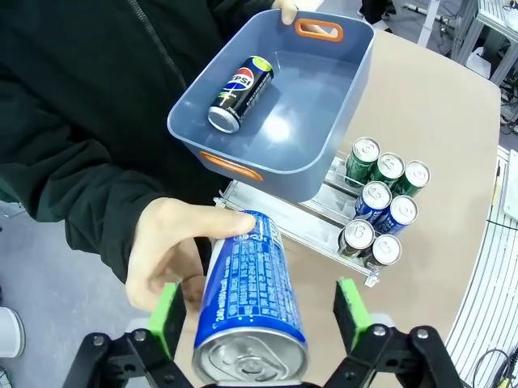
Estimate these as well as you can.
- width of the black can seen at (240, 94): 4.6 centimetres
- closer to camera (the blue-and-white beverage can seen at (247, 302) vs the black can seen at (240, 94)): The blue-and-white beverage can
